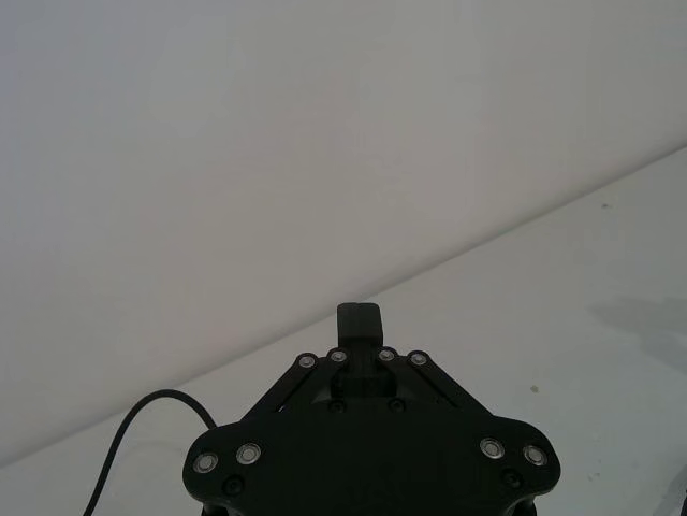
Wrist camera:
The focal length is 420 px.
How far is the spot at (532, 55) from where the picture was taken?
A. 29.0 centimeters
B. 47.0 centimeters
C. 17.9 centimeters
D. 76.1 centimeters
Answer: B
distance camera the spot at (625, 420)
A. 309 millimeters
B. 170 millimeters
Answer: A
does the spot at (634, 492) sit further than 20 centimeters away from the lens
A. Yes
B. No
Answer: A
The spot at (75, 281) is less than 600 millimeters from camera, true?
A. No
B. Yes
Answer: B
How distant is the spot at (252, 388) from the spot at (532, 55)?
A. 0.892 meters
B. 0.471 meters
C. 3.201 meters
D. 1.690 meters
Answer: B
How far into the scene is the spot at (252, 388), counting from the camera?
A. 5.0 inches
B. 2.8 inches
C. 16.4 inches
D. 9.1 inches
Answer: C
